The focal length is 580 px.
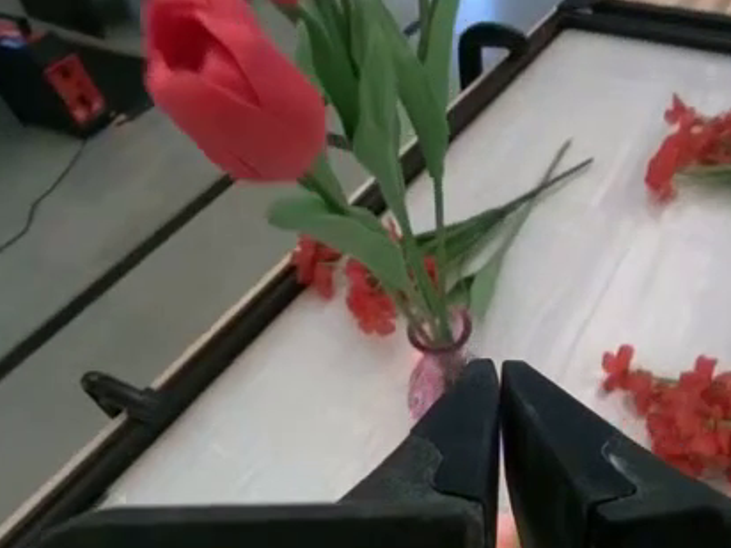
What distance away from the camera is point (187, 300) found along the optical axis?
1.696 metres

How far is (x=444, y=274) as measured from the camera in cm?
48.0

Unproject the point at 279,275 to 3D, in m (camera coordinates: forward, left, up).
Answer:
(0.516, 0.073, -0.002)

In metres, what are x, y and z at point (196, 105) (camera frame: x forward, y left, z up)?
(0.122, 0.033, 0.034)

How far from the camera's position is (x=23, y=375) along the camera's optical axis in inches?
64.73

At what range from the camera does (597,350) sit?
16.32 inches

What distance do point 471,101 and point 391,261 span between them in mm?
485

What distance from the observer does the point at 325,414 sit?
429mm

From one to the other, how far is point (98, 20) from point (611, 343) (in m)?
3.226

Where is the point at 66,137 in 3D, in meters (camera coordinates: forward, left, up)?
(2.442, 1.162, 0.536)

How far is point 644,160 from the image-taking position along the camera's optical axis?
0.545 m

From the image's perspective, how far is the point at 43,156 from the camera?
2.370m

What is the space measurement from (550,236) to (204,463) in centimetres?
33.7

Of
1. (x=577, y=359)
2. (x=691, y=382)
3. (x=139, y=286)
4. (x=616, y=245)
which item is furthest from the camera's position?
(x=139, y=286)

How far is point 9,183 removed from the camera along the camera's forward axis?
2287mm

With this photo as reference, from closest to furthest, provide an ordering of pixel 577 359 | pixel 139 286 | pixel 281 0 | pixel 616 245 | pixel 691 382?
pixel 281 0, pixel 691 382, pixel 577 359, pixel 616 245, pixel 139 286

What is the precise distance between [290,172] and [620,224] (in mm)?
430

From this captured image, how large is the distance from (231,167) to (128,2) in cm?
322.5

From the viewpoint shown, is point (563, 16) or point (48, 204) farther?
point (48, 204)

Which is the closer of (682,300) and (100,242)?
(682,300)

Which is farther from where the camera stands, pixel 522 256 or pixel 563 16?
pixel 563 16

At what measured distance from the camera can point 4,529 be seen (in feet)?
1.327

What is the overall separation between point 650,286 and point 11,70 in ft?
8.058
